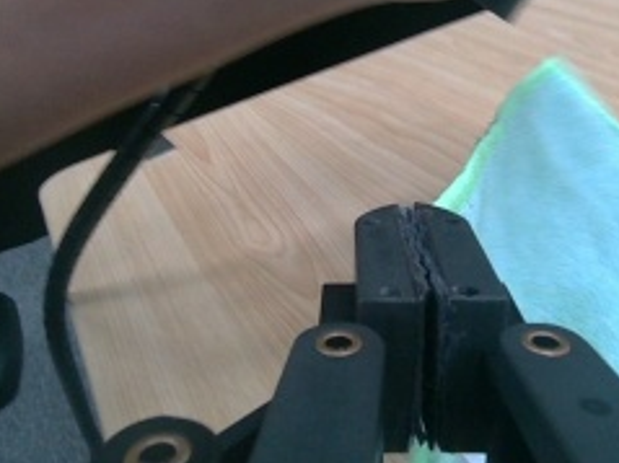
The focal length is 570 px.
depth of point (146, 34) ... 16.8cm
point (581, 120) distance to camera ... 32.0cm
3D dist point (615, 252) to point (529, 40) ... 26.0cm
lens-to-point (449, 169) distance ... 31.4cm
deeper of point (361, 84) and point (534, 412) ... point (361, 84)
